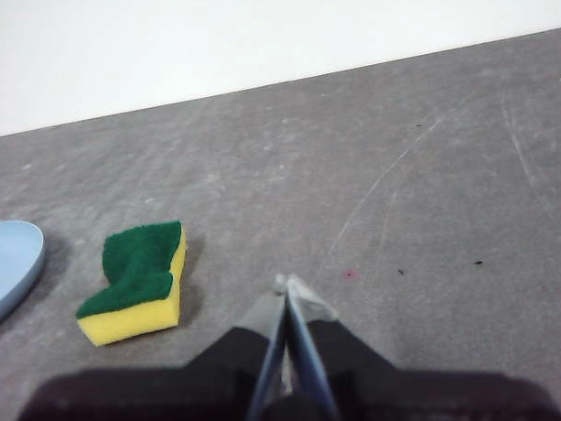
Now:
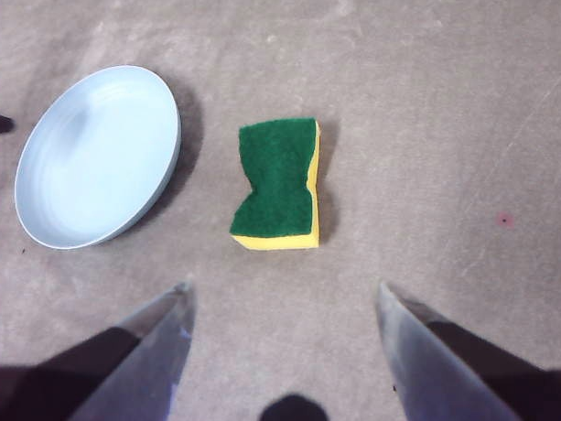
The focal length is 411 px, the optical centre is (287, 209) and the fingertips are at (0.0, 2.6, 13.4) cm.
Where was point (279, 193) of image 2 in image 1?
[138, 272]
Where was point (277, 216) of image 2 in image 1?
[133, 287]
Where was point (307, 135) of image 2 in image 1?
[172, 233]
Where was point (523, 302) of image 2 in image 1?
[379, 328]
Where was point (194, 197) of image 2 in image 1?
[40, 318]
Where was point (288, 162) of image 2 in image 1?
[152, 251]
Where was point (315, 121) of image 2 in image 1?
[181, 225]
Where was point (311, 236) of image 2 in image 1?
[169, 303]
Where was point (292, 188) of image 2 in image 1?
[153, 268]
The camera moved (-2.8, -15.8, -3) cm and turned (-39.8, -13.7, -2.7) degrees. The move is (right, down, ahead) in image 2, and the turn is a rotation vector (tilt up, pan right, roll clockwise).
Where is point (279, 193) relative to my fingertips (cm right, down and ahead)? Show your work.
In image 1: (138, 272)
Lens distortion: small
With the camera's turn undone = (138, 272) rotated by (39.8, 13.7, 2.7) degrees = (236, -41)
Shift in y = -41 - 193 = -234 px
Pixels from centre = -41 - 209 = -250 px
Depth = (focal length * move down - pixels from centre * move ahead) / shift = (411 * (-15.8) - (-250) * (-3)) / (-234) = (-6493.8 - 750) / (-234) = -7243.8 / (-234) = 31.0 cm
Right of the camera = (x - centre x) * depth / focal length = (279 - 287) * 31.0 / 411 = -0.6 cm
Down from the camera = (y - centre y) * depth / focal length = (193 - 209) * 31.0 / 411 = -1.2 cm
Offset = (right, down, depth) - fingertips = (-0.6, -1.2, 31.0) - (0.0, 2.6, 13.4) = (-0.6, -3.8, 17.6) cm
Would the fingertips close on that exact spot? no
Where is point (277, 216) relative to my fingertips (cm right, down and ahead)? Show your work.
In image 1: (133, 287)
Lens distortion: small
With the camera's turn undone = (133, 287) rotated by (39.8, 13.7, 2.7) degrees = (233, -22)
Shift in y = -22 - 216 = -238 px
Pixels from centre = -22 - 209 = -231 px
Depth = (focal length * move down - pixels from centre * move ahead) / shift = (411 * (-15.8) - (-231) * (-3)) / (-238) = (-6493.8 - 693) / (-238) = -7186.8 / (-238) = 30.2 cm
Right of the camera = (x - centre x) * depth / focal length = (277 - 287) * 30.2 / 411 = -0.7 cm
Down from the camera = (y - centre y) * depth / focal length = (216 - 209) * 30.2 / 411 = 0.5 cm
Offset = (right, down, depth) - fingertips = (-0.7, 0.5, 30.2) - (0.0, 2.6, 13.4) = (-0.7, -2.1, 16.8) cm
Would the fingertips close on that exact spot? no
